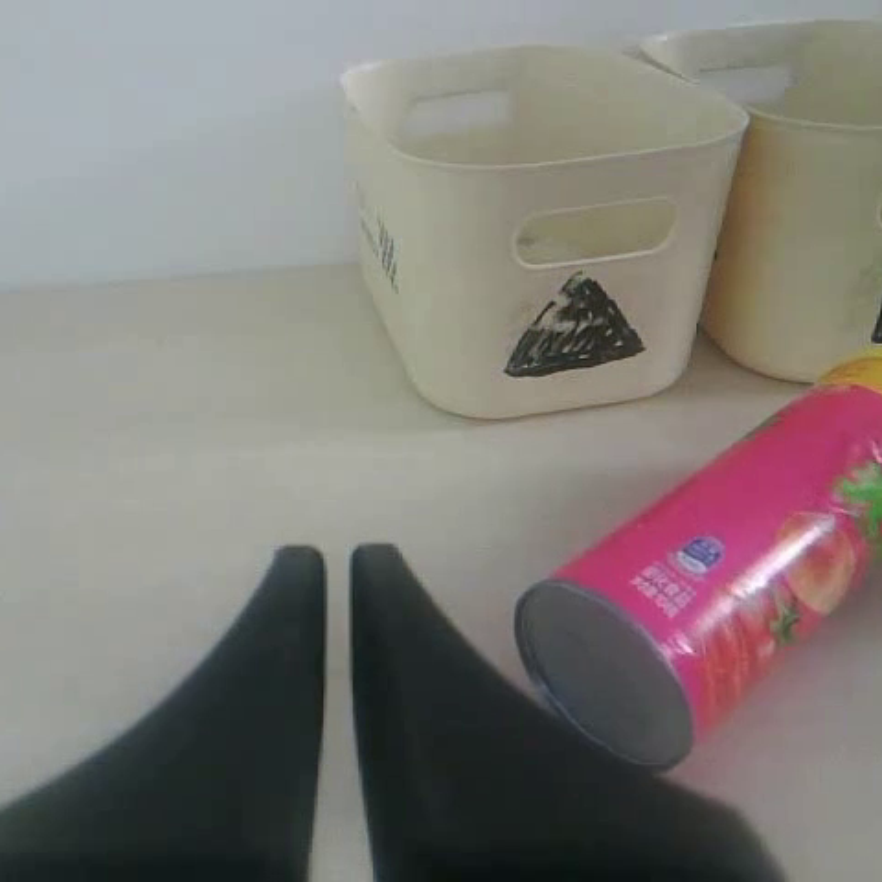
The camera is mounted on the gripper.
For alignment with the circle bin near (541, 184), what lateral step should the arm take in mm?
Just about 86 mm right.

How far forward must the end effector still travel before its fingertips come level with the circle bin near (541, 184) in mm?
About 303 mm.

